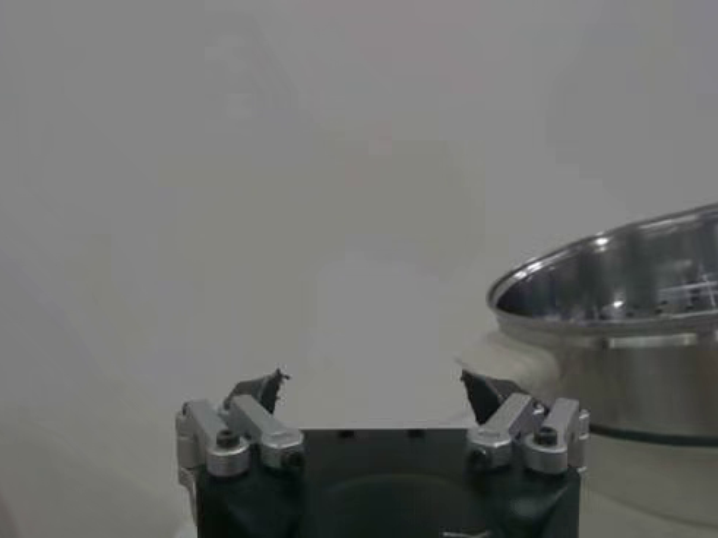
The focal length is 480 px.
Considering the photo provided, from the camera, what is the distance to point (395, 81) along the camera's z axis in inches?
23.46

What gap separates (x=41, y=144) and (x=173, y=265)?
0.206 metres

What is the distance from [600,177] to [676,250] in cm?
22.1

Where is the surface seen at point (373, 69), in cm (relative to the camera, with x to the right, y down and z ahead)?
(1.8, -24.5, 59.0)

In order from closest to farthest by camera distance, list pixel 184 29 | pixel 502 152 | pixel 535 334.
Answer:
1. pixel 535 334
2. pixel 184 29
3. pixel 502 152

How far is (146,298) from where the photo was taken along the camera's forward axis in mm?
602

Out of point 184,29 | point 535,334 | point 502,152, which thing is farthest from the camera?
point 502,152

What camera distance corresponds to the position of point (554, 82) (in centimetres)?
61.7

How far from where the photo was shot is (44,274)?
57.9 centimetres

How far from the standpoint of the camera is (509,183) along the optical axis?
636 millimetres

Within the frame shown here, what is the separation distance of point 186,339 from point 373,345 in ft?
0.810

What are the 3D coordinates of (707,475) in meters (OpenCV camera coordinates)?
(0.191, 0.113, 0.266)

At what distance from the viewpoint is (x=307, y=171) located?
0.603 meters

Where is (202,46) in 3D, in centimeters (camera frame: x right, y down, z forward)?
(-18.5, -26.3, 56.2)

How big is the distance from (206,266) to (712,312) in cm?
51.9

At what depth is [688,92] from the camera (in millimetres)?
635

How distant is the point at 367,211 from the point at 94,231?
0.340m

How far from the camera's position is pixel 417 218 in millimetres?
631

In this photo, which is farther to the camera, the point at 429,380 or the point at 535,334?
the point at 429,380

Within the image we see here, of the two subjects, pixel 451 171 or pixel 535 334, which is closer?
pixel 535 334

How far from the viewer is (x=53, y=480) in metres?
0.622

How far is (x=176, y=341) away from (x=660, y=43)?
729mm

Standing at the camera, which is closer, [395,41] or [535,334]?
[535,334]
